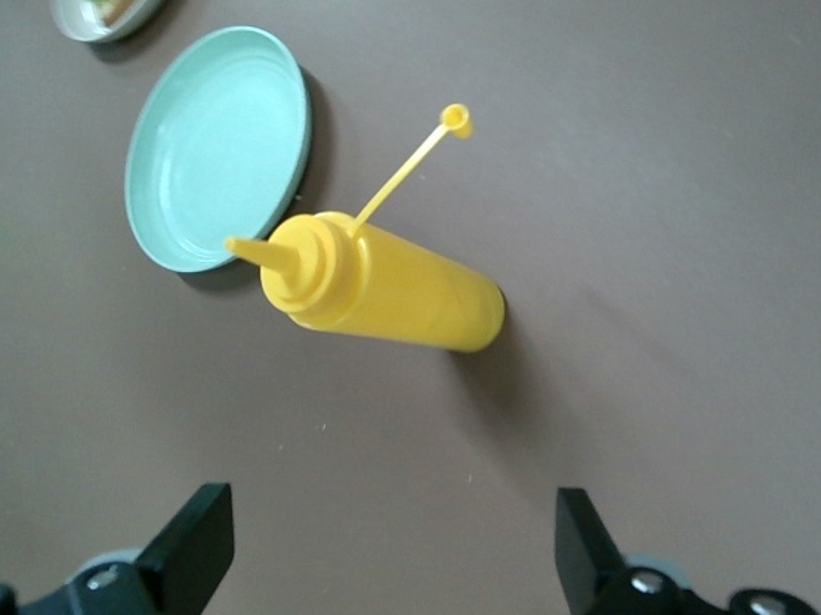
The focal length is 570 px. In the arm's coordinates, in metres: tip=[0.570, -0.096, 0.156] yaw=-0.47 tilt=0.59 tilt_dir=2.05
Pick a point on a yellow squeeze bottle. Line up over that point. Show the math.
Yellow squeeze bottle: at (382, 284)
Going straight down, the gripper lands at: (557, 461)
Offset right in the image: about -0.029 m
Offset up in the image: about 0.074 m
Image right, in the arm's axes = (cos(yaw), sin(yaw)) = (cos(-0.47), sin(-0.47)) = (0.892, -0.453)
Image up, in the arm's axes = (-sin(yaw), cos(yaw)) = (0.453, 0.892)
Move = offset right * image right + offset up * image up = -0.029 * (0.892, -0.453) + 0.074 * (0.453, 0.892) = (0.008, 0.079) m
New position = tip + move = (0.570, -0.096) + (0.008, 0.079) = (0.578, -0.017) m
Length of the move = sqrt(0.008^2 + 0.079^2) = 0.079 m
Lined up before moving (within 0.02 m)? 0.079 >= 0.02, so no
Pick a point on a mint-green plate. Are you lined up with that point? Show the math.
Mint-green plate: at (219, 144)
Going straight down, the gripper lands at: (557, 461)
Offset right in the image: about -0.264 m
Offset up in the image: about 0.243 m
Image right, in the arm's axes = (cos(yaw), sin(yaw)) = (cos(-0.47), sin(-0.47)) = (0.892, -0.453)
Image up, in the arm's axes = (-sin(yaw), cos(yaw)) = (0.453, 0.892)
Move = offset right * image right + offset up * image up = -0.264 * (0.892, -0.453) + 0.243 * (0.453, 0.892) = (-0.125, 0.336) m
New position = tip + move = (0.570, -0.096) + (-0.125, 0.336) = (0.445, 0.240) m
Length of the move = sqrt((-0.125)^2 + 0.336^2) = 0.358 m
Lined up (within 0.02 m)? 0.358 >= 0.02, so no
